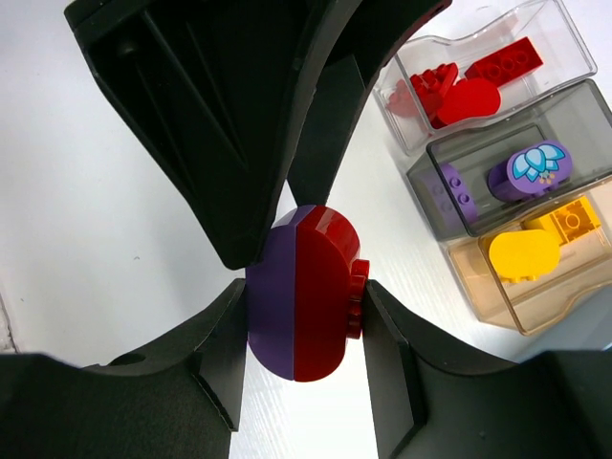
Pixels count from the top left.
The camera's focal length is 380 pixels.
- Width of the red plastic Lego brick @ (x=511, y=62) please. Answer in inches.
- 1.2 in.
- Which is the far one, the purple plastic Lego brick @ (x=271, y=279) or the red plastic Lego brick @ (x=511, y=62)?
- The red plastic Lego brick.
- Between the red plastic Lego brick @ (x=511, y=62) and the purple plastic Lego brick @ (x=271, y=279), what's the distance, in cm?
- 34.7 cm.
